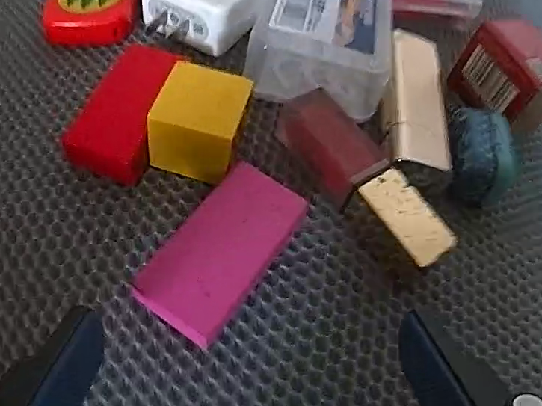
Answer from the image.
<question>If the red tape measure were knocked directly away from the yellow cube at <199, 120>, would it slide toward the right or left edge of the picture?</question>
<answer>left</answer>
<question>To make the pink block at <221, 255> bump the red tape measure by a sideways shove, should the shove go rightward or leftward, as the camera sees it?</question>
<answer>leftward</answer>
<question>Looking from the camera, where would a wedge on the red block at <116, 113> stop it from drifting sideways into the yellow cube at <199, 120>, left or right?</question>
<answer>right</answer>
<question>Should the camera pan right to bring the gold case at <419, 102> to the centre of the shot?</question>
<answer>yes</answer>
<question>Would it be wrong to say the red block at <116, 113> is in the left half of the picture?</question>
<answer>no</answer>
